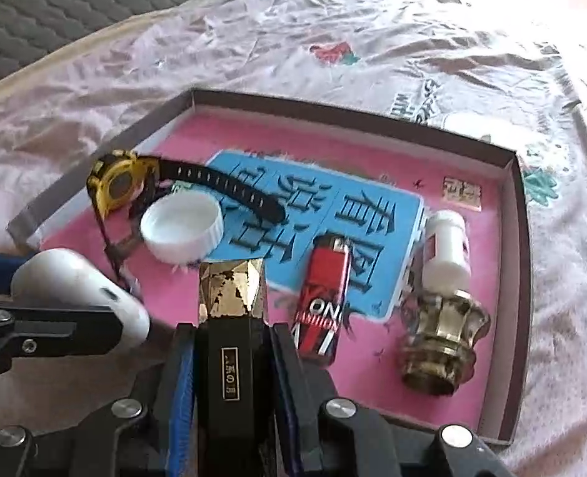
further back: point (170,214) or point (50,476)	point (170,214)
lens-to-point (435,17) distance	62 cm
farther one between point (496,150) and point (197,90)	point (197,90)
point (312,169) z-depth	28 cm
point (50,476) ↔ point (197,90) distance	35 cm
point (208,9) camera range	64 cm
